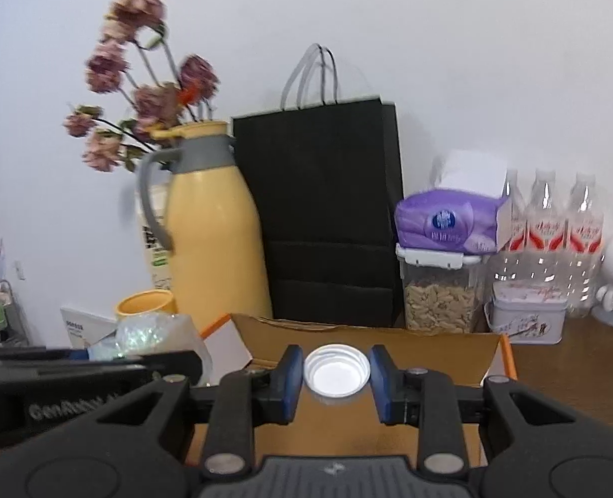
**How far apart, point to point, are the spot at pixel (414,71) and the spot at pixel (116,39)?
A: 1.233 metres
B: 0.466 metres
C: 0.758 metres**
B

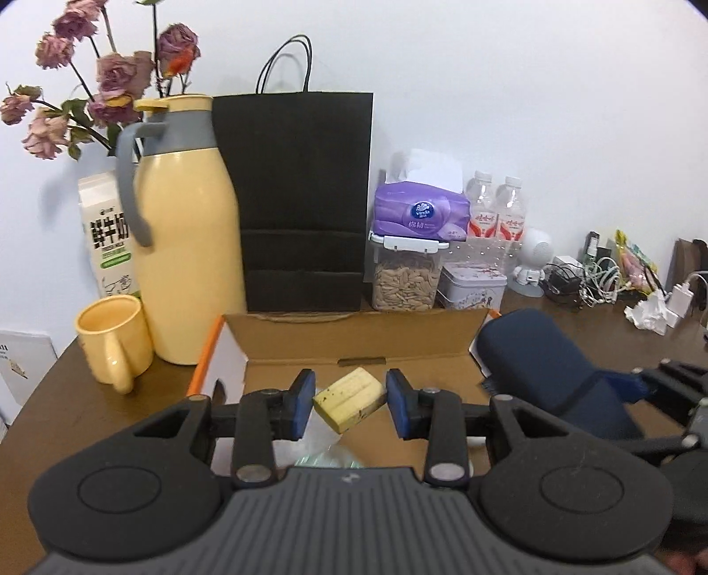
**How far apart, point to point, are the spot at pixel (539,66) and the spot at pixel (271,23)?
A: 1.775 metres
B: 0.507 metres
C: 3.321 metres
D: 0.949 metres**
B

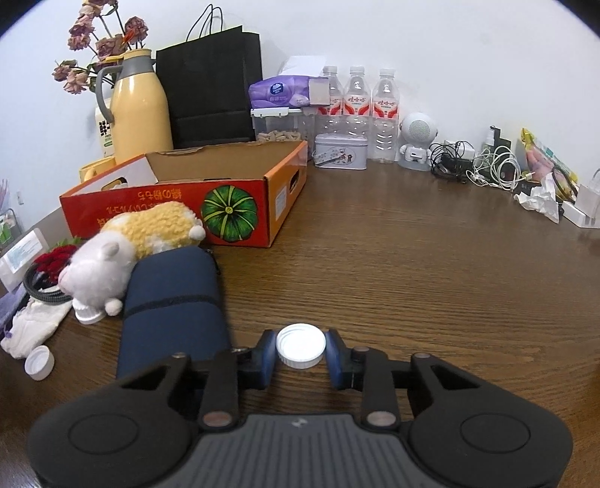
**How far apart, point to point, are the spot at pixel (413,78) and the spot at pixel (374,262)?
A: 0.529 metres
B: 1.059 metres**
A

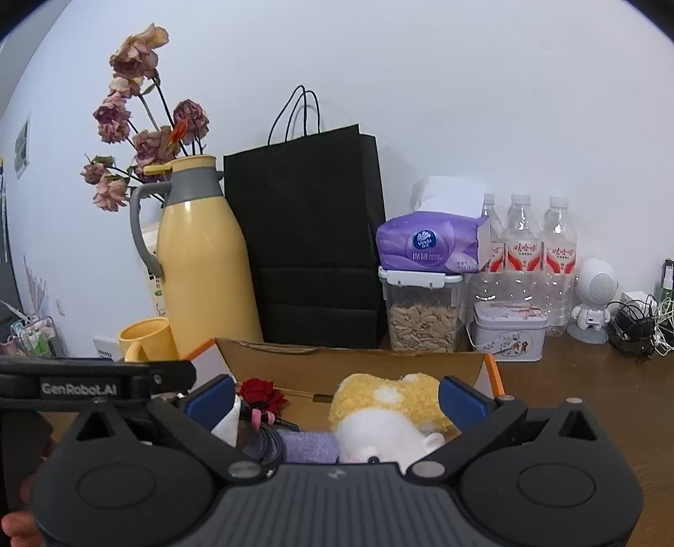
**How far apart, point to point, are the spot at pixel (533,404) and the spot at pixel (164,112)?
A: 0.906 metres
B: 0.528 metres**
A

